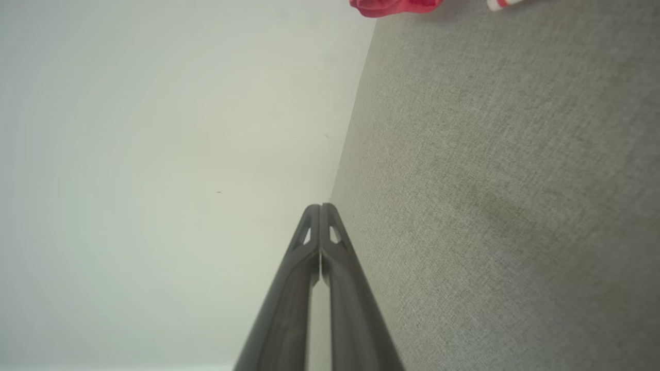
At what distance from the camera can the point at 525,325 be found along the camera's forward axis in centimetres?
12.6

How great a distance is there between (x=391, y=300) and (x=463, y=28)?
236mm

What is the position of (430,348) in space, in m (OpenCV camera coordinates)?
(0.076, 0.109, 0.190)

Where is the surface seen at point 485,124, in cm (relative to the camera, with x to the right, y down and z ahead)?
(9.9, -5.1, 15.9)

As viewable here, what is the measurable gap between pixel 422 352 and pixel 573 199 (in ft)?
0.501

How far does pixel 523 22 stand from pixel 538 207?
106 mm

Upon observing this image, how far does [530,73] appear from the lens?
0.436 ft

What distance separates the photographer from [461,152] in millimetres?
178

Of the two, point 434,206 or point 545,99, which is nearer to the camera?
point 545,99

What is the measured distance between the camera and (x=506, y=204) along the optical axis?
0.466 ft

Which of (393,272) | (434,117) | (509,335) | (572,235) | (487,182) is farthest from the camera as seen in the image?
(393,272)

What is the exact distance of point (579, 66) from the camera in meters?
0.111

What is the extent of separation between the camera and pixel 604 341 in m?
0.096

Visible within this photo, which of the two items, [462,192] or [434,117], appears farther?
[434,117]

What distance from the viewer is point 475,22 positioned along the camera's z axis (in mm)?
173

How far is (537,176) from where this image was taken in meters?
0.127

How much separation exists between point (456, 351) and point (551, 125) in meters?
0.147

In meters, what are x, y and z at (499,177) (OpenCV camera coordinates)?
(0.100, -0.016, 0.147)

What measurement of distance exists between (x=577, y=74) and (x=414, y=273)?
164 millimetres

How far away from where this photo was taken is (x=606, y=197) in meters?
0.100

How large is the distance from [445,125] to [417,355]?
0.185m

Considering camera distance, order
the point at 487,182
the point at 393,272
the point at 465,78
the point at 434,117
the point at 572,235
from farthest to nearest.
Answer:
the point at 393,272 → the point at 434,117 → the point at 465,78 → the point at 487,182 → the point at 572,235

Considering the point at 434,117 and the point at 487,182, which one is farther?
the point at 434,117
